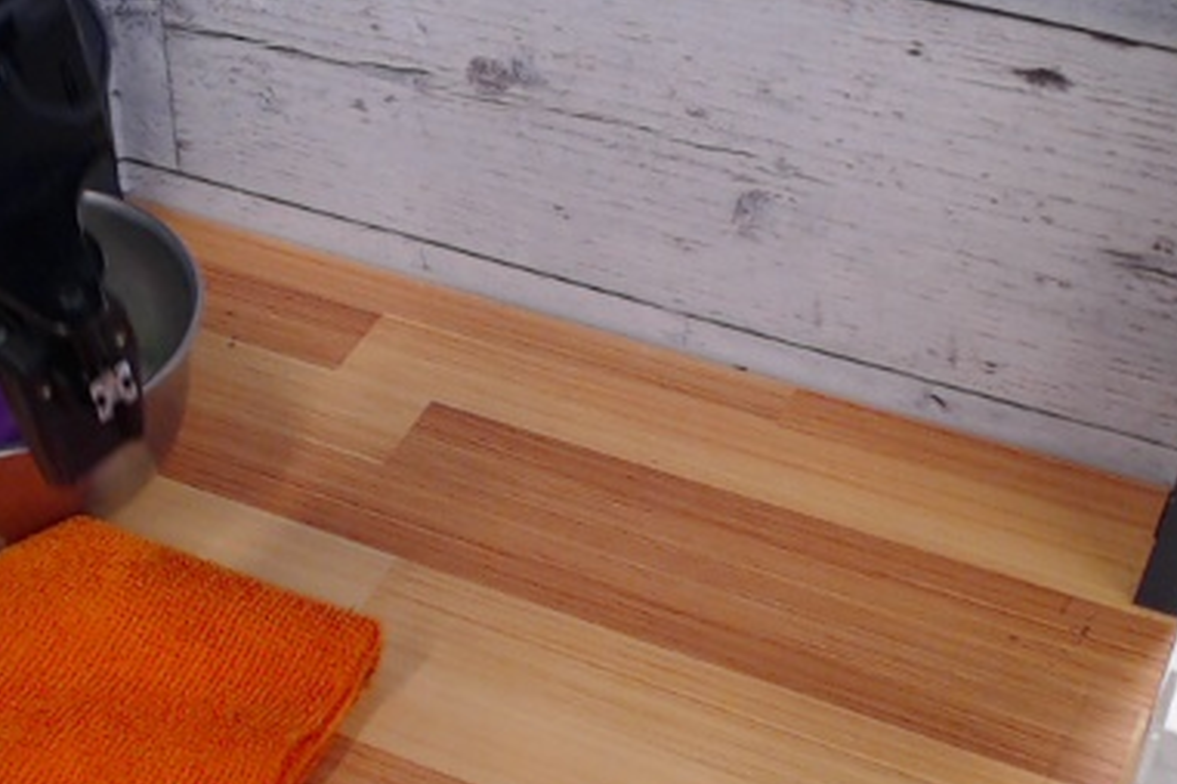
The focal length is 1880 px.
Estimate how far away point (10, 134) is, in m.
0.38
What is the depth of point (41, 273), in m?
0.38
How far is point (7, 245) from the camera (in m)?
0.38
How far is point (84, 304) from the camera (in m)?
0.37
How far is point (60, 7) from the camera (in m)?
0.37
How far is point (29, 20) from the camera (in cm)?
36.6
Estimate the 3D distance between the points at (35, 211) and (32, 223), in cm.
0.4
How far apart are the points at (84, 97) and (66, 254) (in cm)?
3.4
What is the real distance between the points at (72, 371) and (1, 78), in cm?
6.0
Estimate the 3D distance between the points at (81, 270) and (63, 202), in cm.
2.0
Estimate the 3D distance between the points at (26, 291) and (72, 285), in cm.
0.9
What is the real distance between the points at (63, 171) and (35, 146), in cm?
1.0
